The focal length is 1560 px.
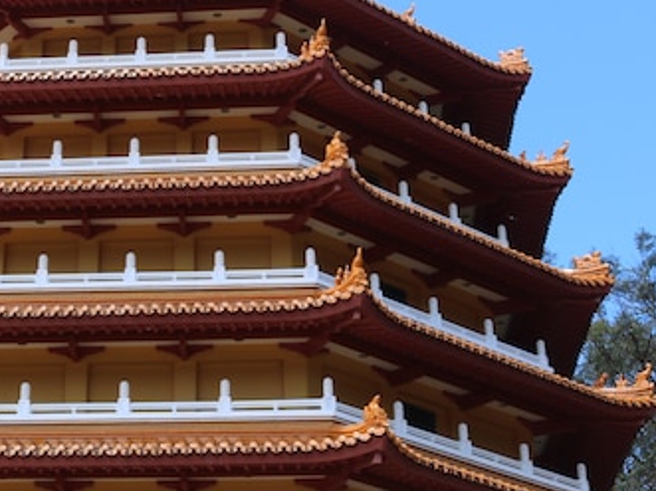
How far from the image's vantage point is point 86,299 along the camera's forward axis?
94.1 feet

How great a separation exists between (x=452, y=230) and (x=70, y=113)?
8.01 m

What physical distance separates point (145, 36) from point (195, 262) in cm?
599

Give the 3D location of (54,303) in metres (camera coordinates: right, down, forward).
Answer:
(-5.04, 1.08, 28.51)

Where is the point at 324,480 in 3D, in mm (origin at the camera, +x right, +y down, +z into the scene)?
(-75, 3868, 25889)

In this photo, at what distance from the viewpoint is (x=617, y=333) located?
62.2 meters

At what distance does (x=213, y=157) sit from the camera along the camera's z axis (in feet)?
100.0

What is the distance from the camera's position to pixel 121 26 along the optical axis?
3309cm

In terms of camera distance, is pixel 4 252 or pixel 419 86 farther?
pixel 419 86

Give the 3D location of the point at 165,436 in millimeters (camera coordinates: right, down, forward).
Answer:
(-2784, 3286, 26684)

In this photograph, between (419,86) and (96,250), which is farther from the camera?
(419,86)

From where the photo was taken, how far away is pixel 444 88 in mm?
36256

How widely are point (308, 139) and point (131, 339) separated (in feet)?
21.8

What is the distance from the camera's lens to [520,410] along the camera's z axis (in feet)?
104

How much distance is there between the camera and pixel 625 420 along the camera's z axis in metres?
32.4

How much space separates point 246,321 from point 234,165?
4.44m

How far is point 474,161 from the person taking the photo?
111ft

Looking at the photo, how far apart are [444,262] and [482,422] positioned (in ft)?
10.8

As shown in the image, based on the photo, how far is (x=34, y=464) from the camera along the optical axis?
25510mm

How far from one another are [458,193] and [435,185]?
26.8 inches

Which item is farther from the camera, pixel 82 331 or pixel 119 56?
pixel 119 56
